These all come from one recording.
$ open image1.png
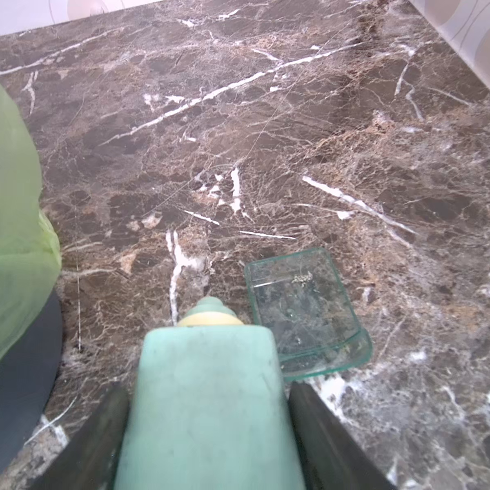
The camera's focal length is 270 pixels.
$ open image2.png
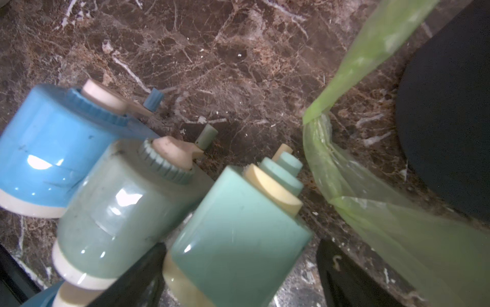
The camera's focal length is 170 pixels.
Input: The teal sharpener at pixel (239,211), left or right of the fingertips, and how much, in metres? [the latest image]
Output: 0.003 to the left
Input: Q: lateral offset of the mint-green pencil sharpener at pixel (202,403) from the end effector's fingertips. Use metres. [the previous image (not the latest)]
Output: 0.003 to the left
